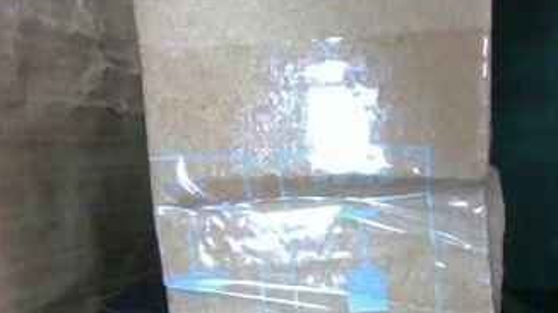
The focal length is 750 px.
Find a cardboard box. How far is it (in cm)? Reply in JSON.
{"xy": [324, 265], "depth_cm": 12.0}
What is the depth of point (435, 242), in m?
0.12
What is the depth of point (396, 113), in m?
0.11
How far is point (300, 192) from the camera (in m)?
0.12
